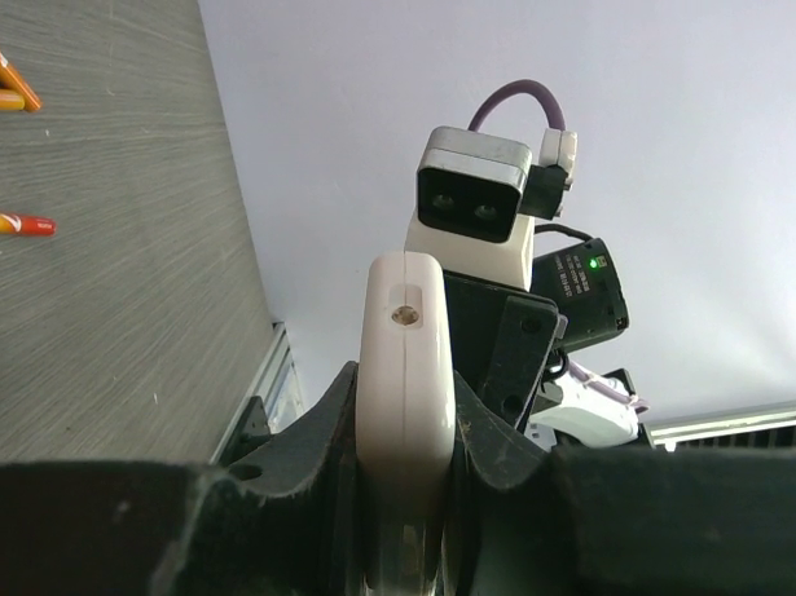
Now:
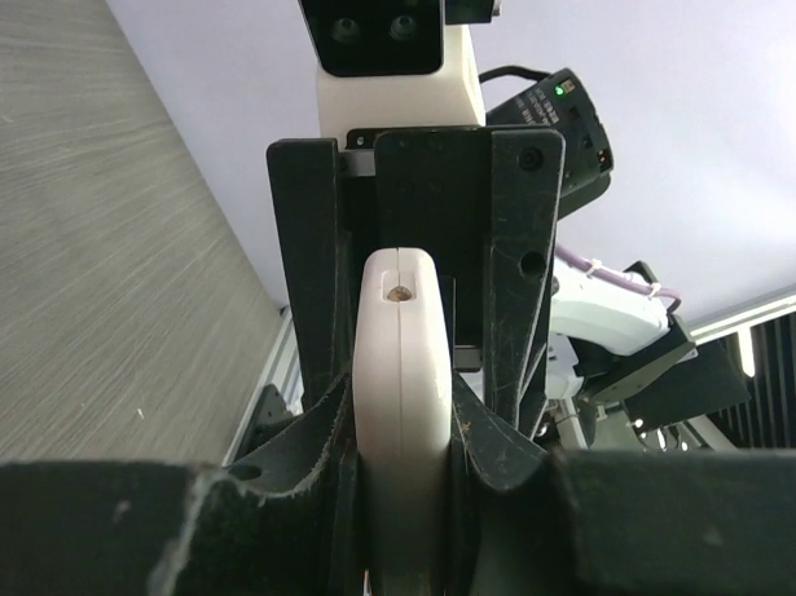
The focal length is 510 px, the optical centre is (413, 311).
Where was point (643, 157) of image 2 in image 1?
[639, 265]
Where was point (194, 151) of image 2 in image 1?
[237, 156]
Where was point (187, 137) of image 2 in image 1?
[234, 142]
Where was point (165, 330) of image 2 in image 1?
[187, 321]
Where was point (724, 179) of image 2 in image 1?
[702, 301]
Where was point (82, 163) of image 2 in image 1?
[154, 146]
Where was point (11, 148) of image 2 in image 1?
[108, 119]
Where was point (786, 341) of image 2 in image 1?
hidden
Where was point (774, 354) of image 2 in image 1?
hidden
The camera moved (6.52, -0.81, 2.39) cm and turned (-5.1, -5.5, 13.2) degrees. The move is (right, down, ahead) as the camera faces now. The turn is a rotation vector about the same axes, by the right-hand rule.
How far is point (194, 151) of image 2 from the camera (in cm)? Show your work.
In image 1: (237, 156)
Lens distortion: small
Corrected for the turn = (237, 156) rotated by (5.1, 5.5, -13.2) degrees = (250, 150)
Parallax in x = 250 − 194 = 56 px
Pixels from centre = 250 − 413 = -163 px
Depth = (focal length × move right − pixels from centre × move ahead) ÷ parallax = (510 × 6.52 − (-163) × 2.39) ÷ 56 = (3325.2 − (-389.57)) ÷ 56 = 3714.77 ÷ 56 = 66.3 cm
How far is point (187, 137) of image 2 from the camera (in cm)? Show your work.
In image 1: (234, 142)
Lens distortion: small
Corrected for the turn = (234, 142) rotated by (5.1, 5.5, -13.2) degrees = (244, 137)
Parallax in x = 244 − 187 = 57 px
Pixels from centre = 244 − 413 = -169 px
Depth = (focal length × move right − pixels from centre × move ahead) ÷ parallax = (510 × 6.52 − (-169) × 2.39) ÷ 57 = (3325.2 − (-403.91)) ÷ 57 = 3729.11 ÷ 57 = 65.4 cm
